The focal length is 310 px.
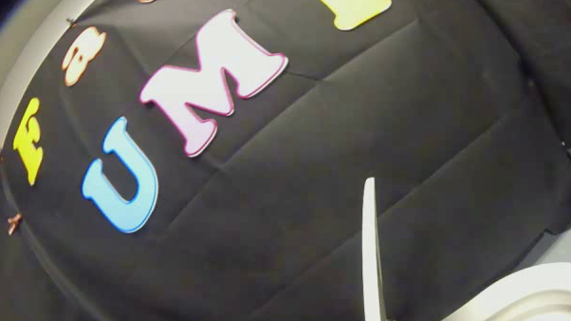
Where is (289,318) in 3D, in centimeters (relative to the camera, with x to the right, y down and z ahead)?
(-1.9, 49.8, 77.8)

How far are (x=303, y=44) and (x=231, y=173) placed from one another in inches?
15.33

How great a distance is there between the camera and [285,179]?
734mm

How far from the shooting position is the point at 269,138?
736mm

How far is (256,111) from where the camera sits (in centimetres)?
74.2

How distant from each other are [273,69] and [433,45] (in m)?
0.388

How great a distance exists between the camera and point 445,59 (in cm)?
65.1

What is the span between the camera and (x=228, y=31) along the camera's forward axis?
75.9 cm

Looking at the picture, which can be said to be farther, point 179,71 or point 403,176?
point 179,71

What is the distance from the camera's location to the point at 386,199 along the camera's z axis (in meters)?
0.686

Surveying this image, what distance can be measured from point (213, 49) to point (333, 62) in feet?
1.055

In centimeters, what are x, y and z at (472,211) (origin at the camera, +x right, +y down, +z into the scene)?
(45.8, 13.7, 65.6)

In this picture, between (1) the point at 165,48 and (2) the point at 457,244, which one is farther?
(1) the point at 165,48

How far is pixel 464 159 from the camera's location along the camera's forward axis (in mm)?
653

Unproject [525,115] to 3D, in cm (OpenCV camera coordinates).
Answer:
(60.7, -17.0, 63.6)

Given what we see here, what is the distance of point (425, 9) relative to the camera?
0.654m

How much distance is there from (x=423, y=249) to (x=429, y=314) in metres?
0.253

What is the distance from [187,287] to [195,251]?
149 millimetres

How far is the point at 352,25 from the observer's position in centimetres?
69.0

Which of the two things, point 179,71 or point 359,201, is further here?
point 179,71

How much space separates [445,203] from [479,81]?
371 millimetres
